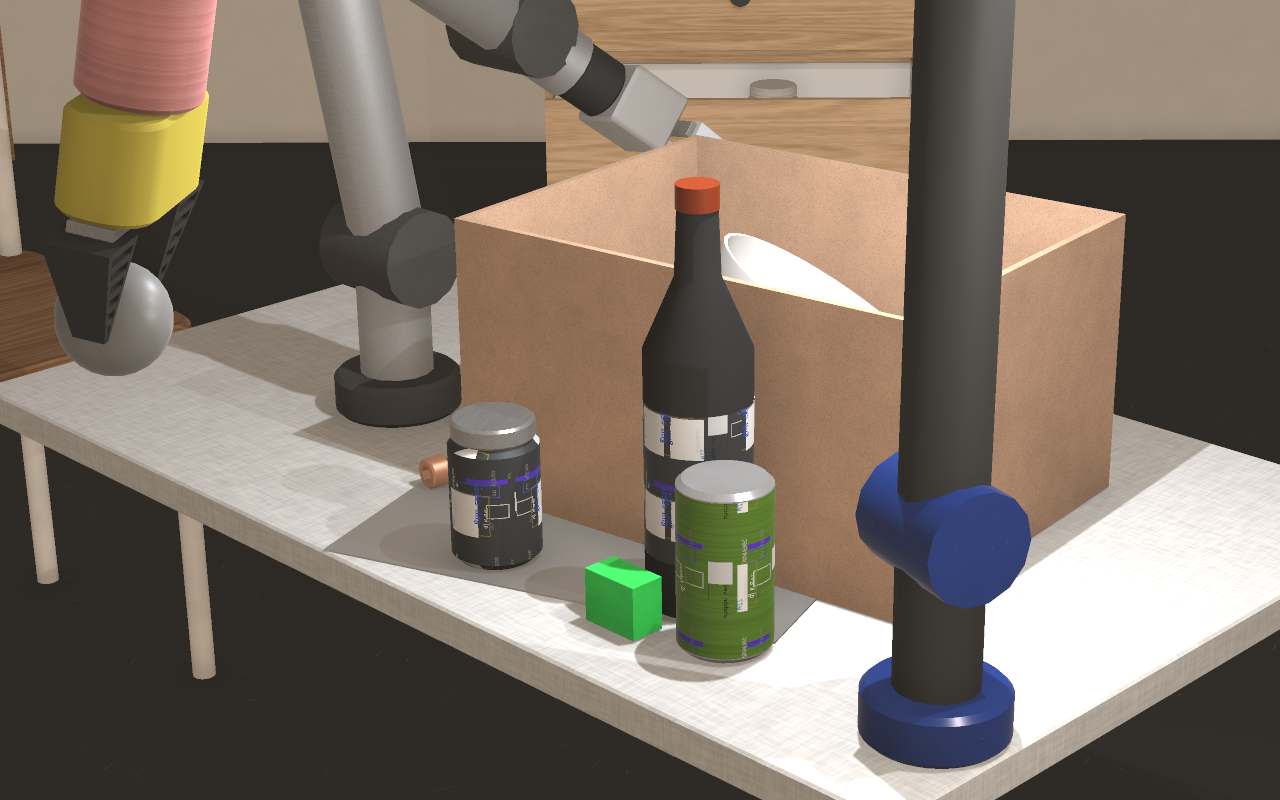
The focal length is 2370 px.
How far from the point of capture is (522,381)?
1779 mm

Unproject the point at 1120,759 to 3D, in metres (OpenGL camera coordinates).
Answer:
(0.548, -0.410, -2.702)

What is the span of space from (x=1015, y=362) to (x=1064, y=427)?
10.8 centimetres

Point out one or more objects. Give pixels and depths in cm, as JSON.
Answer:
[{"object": "bottle", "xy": [692, 375], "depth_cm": 156.7}, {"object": "jar", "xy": [494, 485], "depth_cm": 168.2}]

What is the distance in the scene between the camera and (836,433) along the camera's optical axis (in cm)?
160.6

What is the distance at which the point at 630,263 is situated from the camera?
1677 millimetres

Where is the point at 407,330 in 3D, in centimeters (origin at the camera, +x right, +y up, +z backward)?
(-19.3, 5.8, -197.0)

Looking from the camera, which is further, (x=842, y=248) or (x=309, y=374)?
(x=309, y=374)

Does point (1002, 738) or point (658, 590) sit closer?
point (1002, 738)

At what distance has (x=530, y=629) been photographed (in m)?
1.62

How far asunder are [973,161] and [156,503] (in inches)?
90.45

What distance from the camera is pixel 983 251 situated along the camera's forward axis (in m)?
1.34

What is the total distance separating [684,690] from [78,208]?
1.993 feet

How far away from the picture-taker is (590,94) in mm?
2157

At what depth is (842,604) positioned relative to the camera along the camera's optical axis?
5.403 feet

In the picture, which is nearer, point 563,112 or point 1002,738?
point 1002,738

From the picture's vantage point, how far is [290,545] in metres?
1.78

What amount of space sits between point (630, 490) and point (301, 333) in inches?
22.40
